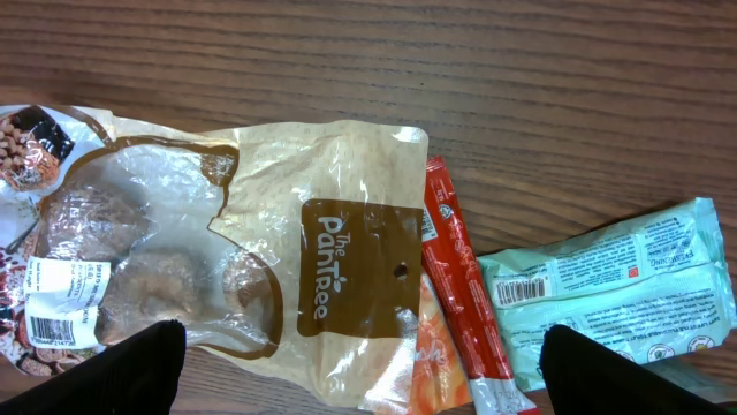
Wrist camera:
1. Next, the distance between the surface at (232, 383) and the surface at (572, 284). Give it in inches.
8.0 in
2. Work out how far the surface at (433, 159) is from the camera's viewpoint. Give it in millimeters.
202 mm
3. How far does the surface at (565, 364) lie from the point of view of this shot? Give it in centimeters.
8.3 cm
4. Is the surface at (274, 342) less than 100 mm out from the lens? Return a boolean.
False
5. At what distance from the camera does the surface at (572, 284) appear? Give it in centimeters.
19.5 cm
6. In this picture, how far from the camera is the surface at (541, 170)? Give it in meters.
0.212 m
